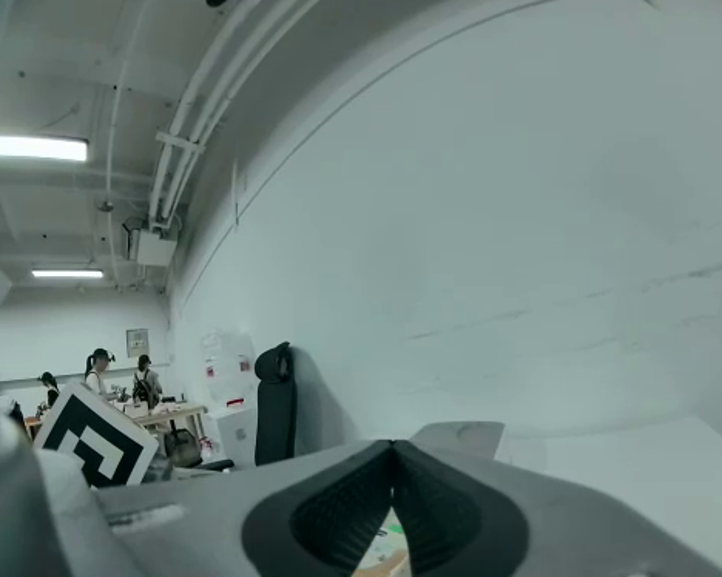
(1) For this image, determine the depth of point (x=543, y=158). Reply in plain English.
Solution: Depth: 0.45 m.
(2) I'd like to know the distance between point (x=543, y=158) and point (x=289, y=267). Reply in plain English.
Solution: About 1.06 m, straight-line.
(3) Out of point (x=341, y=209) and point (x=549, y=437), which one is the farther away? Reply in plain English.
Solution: Point (x=341, y=209), I'd say.
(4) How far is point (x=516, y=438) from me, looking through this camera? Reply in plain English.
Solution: It's about 0.41 m away.
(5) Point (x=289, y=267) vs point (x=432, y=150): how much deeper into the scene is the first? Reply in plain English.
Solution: Around 0.45 m, I think.
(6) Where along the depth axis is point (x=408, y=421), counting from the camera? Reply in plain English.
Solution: Close to 0.63 m.
